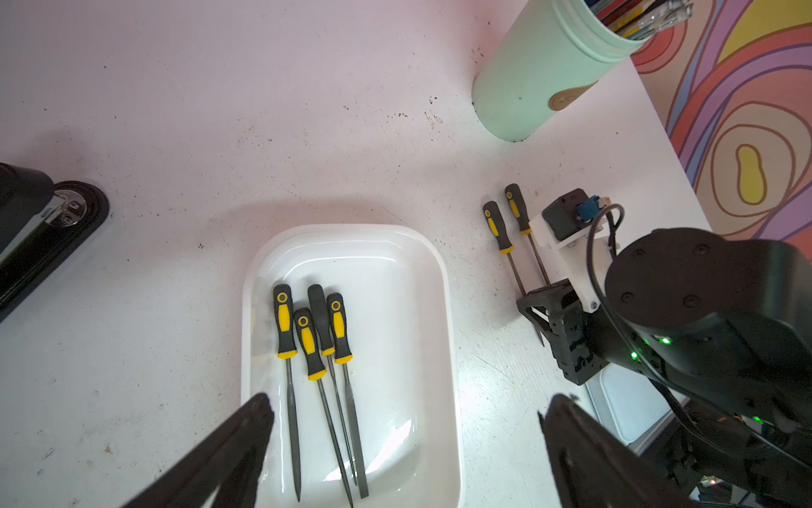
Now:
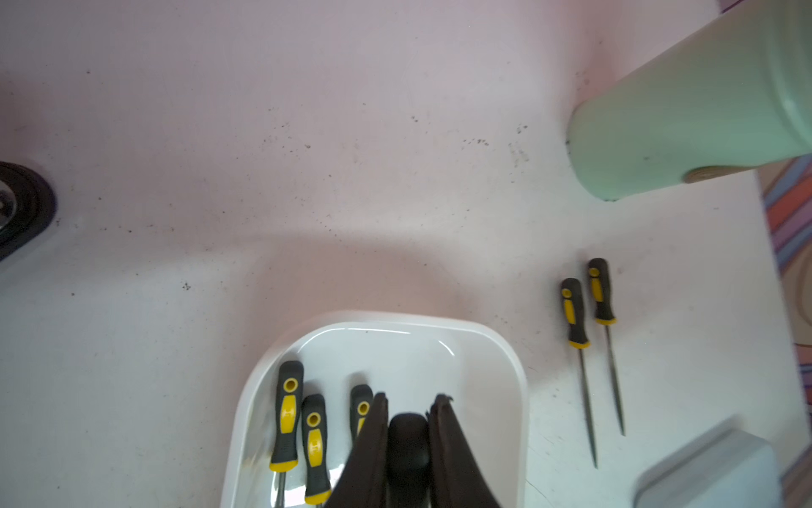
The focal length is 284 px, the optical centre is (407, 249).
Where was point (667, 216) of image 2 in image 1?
[572, 145]
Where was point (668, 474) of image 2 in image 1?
hidden
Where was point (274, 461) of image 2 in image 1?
[280, 352]
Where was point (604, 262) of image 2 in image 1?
[516, 186]
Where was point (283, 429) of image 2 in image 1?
[282, 330]
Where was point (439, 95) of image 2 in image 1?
[362, 87]
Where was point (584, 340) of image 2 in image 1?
[509, 246]
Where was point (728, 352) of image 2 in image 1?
hidden
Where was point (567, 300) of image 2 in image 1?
[489, 218]
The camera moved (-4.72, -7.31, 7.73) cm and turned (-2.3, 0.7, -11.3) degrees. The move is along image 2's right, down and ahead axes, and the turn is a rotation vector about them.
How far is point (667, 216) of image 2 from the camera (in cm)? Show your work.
In image 1: (572, 145)
Lens distortion: small
Corrected for the turn = (572, 145) rotated by (2.3, -0.7, 11.3) degrees = (588, 167)
Disparity in x = 588 - 667 = -79 px
Pixels from centre = 588 - 407 = 181 px
Depth = (focal length * move right - pixels from centre * move ahead) / disparity = (284 * (-4.72) - 181 * 7.73) / (-79) = (-1340.48 - 1399.13) / (-79) = -2739.61 / (-79) = 34.7 cm
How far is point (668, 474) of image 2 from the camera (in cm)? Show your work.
In image 1: hidden, so can't triangulate
Depth by eye ~ 30.6 cm
